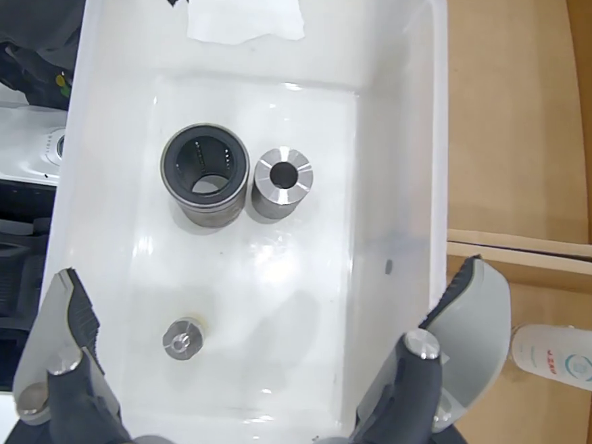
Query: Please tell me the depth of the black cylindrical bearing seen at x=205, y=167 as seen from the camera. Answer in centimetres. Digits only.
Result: 23.6
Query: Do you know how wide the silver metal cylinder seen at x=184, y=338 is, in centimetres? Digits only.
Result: 2.6
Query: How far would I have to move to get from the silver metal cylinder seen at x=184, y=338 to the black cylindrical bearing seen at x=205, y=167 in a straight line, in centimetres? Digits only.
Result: 12.0
